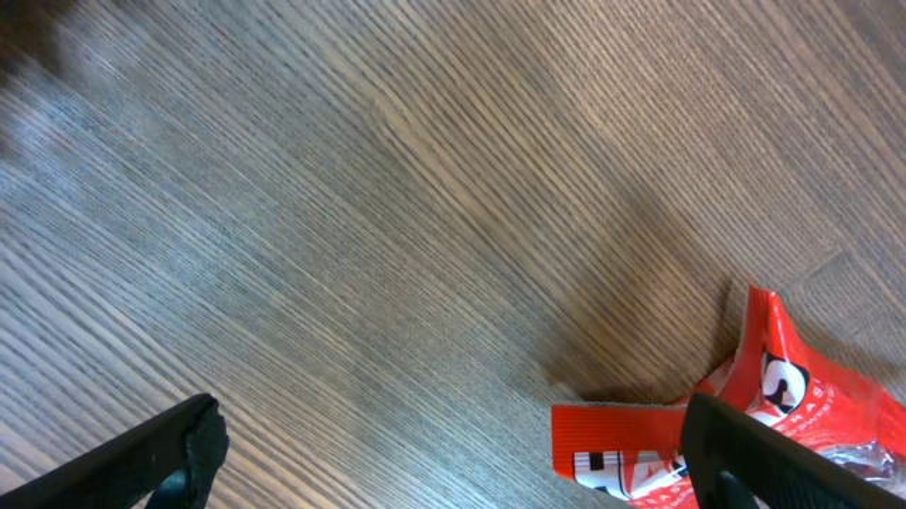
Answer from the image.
1. How far must the fingertips go to be at the red packet?
(A) 150 millimetres (B) 77 millimetres (C) 20 millimetres (D) 40 millimetres
(A)
